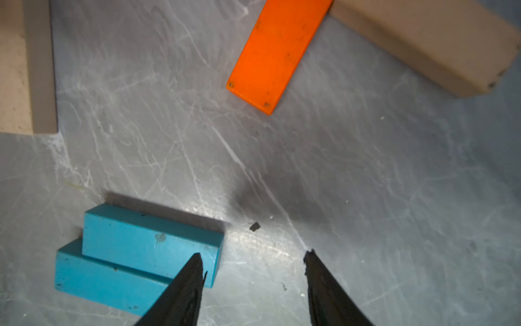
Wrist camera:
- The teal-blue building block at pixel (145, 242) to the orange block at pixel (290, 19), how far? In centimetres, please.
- 14.7cm
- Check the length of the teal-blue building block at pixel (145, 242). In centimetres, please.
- 9.0cm
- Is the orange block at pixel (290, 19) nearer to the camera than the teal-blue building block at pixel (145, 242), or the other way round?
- the orange block
